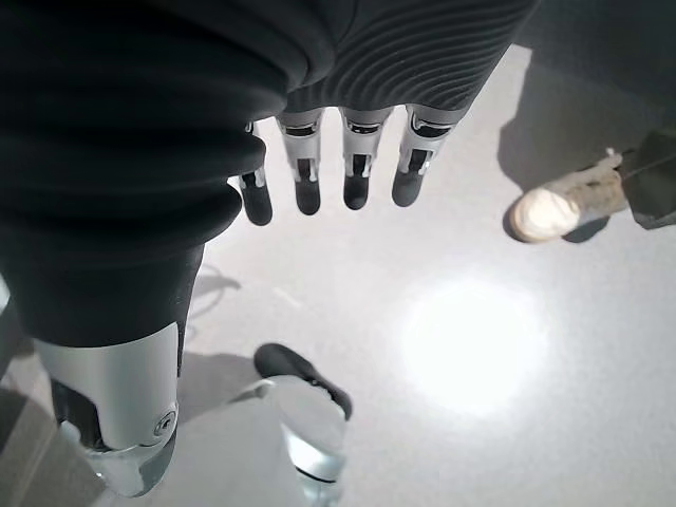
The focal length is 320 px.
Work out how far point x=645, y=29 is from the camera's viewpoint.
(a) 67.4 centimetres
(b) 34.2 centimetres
a
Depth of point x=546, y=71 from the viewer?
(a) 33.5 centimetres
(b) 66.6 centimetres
b
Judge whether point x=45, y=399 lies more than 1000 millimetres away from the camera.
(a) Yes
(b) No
b
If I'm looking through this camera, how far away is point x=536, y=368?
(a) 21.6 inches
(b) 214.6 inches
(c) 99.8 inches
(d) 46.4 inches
a
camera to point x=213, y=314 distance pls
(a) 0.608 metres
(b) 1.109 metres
a
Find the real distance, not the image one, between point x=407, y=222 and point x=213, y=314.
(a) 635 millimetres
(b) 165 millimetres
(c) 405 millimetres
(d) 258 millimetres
c
